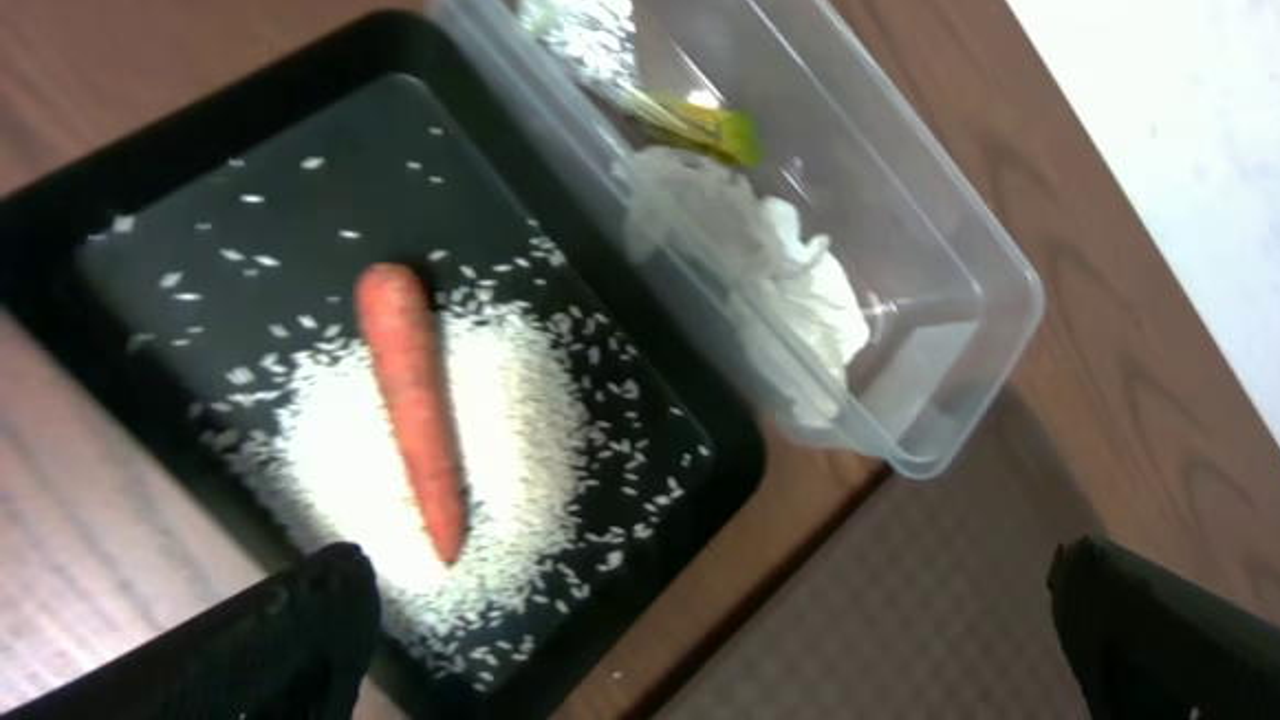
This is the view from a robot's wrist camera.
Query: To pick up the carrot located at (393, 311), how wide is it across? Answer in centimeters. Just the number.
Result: 2.3
